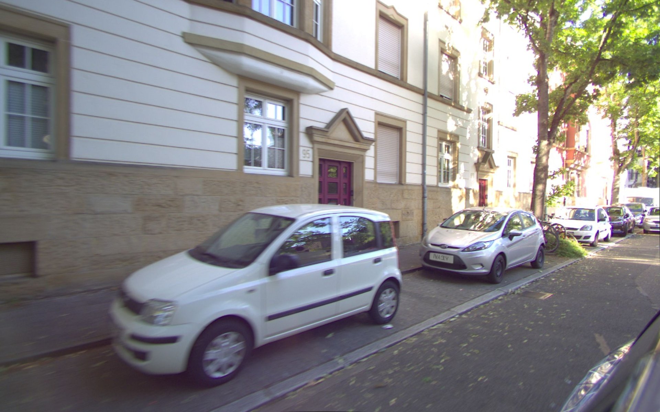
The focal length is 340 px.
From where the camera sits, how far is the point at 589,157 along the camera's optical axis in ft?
83.3

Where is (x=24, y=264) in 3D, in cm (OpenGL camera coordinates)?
(-434, -87, -492)

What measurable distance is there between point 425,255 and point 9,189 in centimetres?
692

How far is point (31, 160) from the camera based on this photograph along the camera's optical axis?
487 centimetres

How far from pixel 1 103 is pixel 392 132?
8.89 m

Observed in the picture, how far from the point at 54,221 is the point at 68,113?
61.2 inches

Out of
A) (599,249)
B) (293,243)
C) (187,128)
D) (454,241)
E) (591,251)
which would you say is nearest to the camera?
(293,243)

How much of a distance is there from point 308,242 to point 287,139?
13.6 ft

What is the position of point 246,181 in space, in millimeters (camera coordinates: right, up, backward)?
(-1629, 402, -7040)

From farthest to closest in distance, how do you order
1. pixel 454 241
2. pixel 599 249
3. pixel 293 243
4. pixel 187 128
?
1. pixel 599 249
2. pixel 454 241
3. pixel 187 128
4. pixel 293 243

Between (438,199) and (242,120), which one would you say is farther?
(438,199)

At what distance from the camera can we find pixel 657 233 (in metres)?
17.3

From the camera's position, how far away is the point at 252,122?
295 inches

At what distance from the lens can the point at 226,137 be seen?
6.82m

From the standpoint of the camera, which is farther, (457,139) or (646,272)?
(457,139)

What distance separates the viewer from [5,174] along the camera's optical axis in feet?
15.2

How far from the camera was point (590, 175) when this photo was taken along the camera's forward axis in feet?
93.4

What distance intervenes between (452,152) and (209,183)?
9911 millimetres

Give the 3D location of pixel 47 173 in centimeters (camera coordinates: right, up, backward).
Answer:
(-400, 39, -491)

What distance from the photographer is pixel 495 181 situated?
15576 millimetres

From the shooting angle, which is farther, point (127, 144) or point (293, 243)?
point (127, 144)

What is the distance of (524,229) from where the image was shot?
301 inches

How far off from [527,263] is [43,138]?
34.3ft
